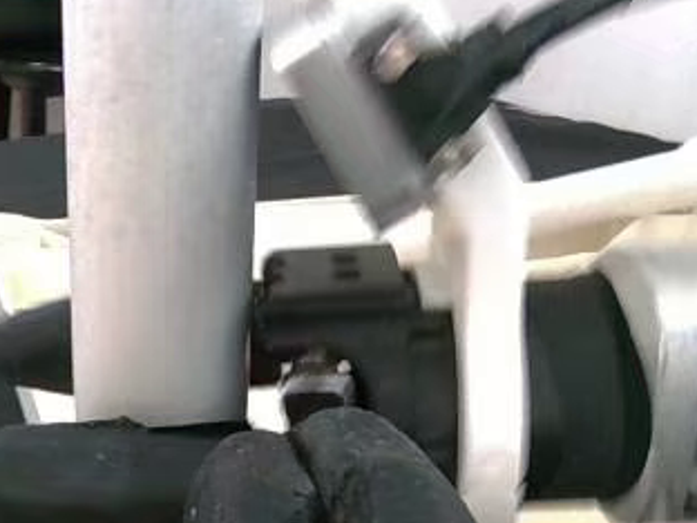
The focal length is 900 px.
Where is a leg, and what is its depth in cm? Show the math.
Location: (166, 117)
Edge pixels: (68, 125), (255, 125)
Span in the image = 255 - 68 = 187 px
True span ≈ 3.5 cm
Depth = focal length * true span / span in the image = 900 * 3.5 / 187 = 16.8 cm
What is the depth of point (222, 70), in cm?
15.8
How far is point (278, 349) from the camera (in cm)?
18.0
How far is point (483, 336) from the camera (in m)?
0.170
